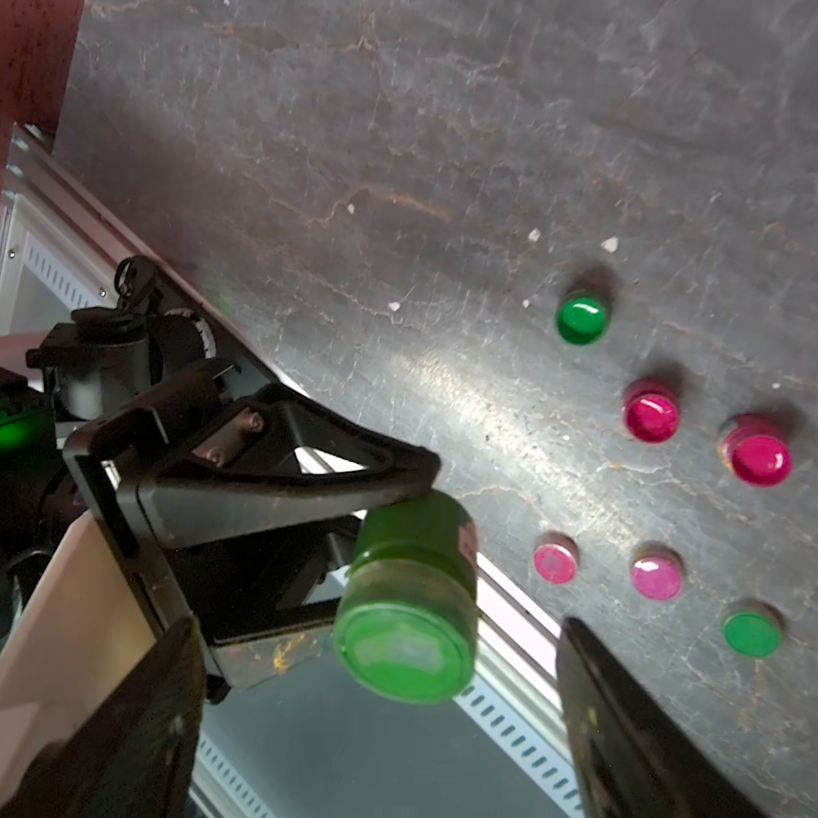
If this photo were mirrored side-to-side, on which side of centre would the green lid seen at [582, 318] be: right or left?
A: right
B: left
Answer: B
Suppose the green lid leans over sideways onto the green paint jar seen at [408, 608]. Which side of the green lid should be propped, right or left, camera's view?
A: right
B: left
Answer: B
Suppose a sound pulse were emitted from the camera. Which would it hit later, the green lid or the green paint jar?
A: the green lid
B: the green paint jar
Answer: A
